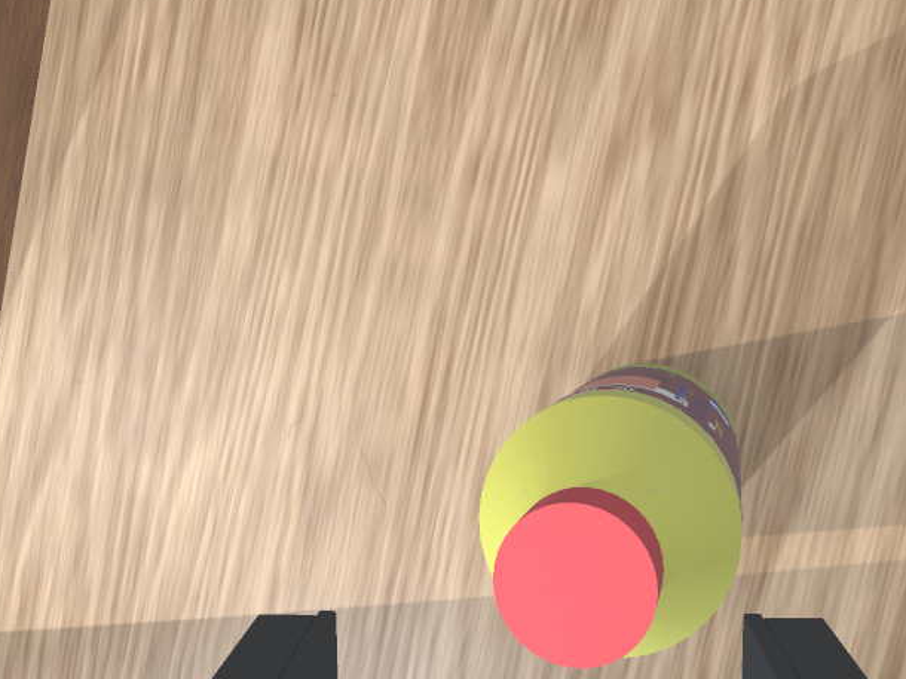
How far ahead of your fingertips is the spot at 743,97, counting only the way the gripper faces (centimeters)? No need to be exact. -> About 17 centimeters.
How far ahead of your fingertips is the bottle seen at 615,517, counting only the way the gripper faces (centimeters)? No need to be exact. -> About 4 centimeters.
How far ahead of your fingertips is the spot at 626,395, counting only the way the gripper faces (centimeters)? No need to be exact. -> About 8 centimeters.
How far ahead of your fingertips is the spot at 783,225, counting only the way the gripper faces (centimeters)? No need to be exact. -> About 17 centimeters.
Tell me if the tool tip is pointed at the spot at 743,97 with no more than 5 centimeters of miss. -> No.
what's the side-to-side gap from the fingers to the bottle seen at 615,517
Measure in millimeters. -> Right 14 millimeters.
